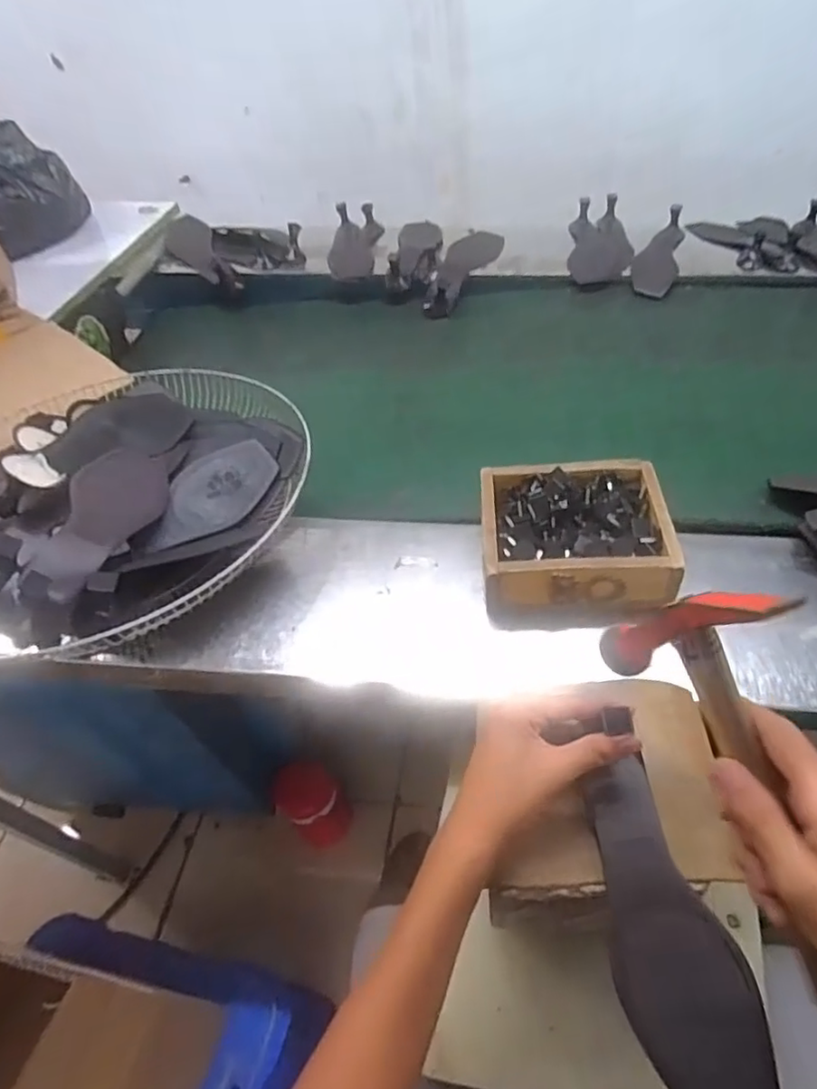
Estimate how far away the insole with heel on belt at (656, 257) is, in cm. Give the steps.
Opposite edges: (682, 207), (632, 289)
Physical size ≈ 16.8 cm
Size in pixels = √((682 − 632)² + (289 − 207)²) = 96 px
Focal length ≈ 610 px
Distance from the camera = focal length × physical size ÷ size in pixels = 610 × 16.8 ÷ 96 = 106.8 cm
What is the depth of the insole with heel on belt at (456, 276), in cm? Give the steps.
Opposite edges: (496, 233), (425, 316)
Physical size ≈ 18.9 cm
Size in pixels = √((496 − 425)² + (316 − 233)²) = 109 px
Distance from the camera = focal length × physical size ÷ size in pixels = 610 × 18.9 ÷ 109 = 105.8 cm
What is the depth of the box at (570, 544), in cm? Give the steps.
Opposite edges: (481, 554), (684, 554)
Physical size ≈ 20.3 cm
Size in pixels = 684 − 481 = 203 px
Distance from the camera = focal length × physical size ÷ size in pixels = 610 × 20.3 ÷ 203 = 61.0 cm
